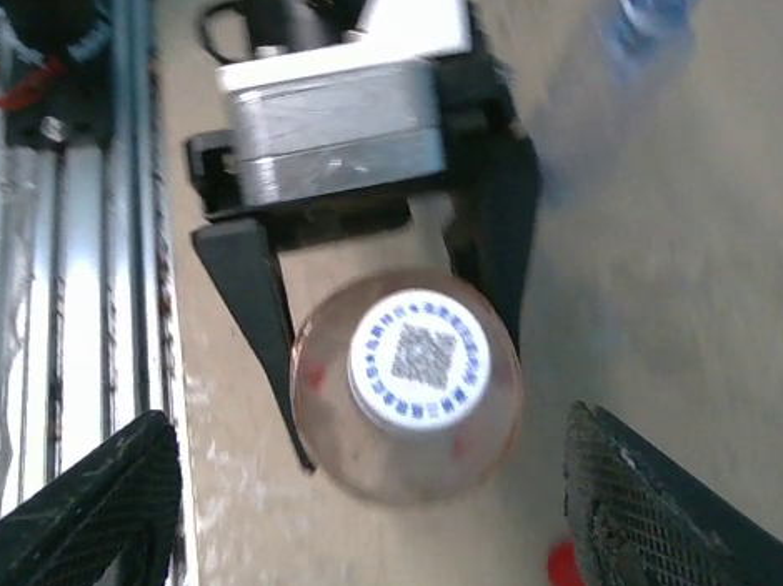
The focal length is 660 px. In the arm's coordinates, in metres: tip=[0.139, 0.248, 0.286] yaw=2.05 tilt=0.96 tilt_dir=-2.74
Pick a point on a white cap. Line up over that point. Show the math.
White cap: pixel (418, 372)
Going straight down, the gripper lands at: (340, 488)
Error right in the image ≈ 0.013 m
Error up in the image ≈ 0.018 m
Image right, in the arm's axes = (cos(yaw), sin(yaw)) = (cos(2.05), sin(2.05)) = (-0.461, 0.887)
Image up, in the arm's axes = (-sin(yaw), cos(yaw)) = (-0.887, -0.461)
Move = error right · image right + error up · image up = 0.013 · (-0.461, 0.887) + 0.018 · (-0.887, -0.461) = (-0.022, 0.003) m
Goal = tip + move = (0.139, 0.248) + (-0.022, 0.003) = (0.117, 0.251) m
Distance to move = √((-0.022)² + 0.003²) = 0.022 m
Lined up to begin with (within 0.02 m)? 0.022 ≥ 0.02, so no
